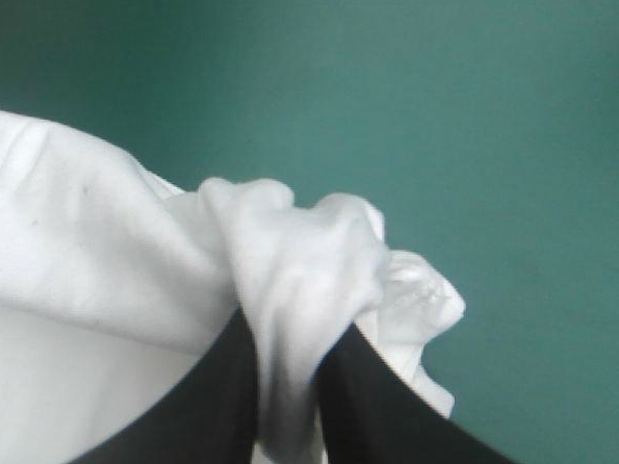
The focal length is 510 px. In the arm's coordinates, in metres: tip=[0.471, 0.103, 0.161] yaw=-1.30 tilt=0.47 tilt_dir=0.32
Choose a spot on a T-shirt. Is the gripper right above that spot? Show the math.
T-shirt: pixel (297, 277)
Spot straight below the gripper: (290, 345)
Offset right in the picture: about 0.001 m
Offset up in the picture: about 0.016 m
Picture right, in the arm's axes = (cos(yaw), sin(yaw)) = (cos(-1.30), sin(-1.30)) = (0.267, -0.964)
Picture up, in the arm's axes = (-sin(yaw), cos(yaw)) = (0.964, 0.267)
Move = offset right * picture right + offset up * picture up = 0.001 * (0.267, -0.964) + 0.016 * (0.964, 0.267) = (0.016, 0.003) m
Goal = tip + move = (0.471, 0.103) + (0.016, 0.003) = (0.487, 0.106) m
Distance to move = sqrt(0.016^2 + 0.003^2) = 0.016 m
Lined up (within 0.02 m)? 0.016 < 0.02, so yes
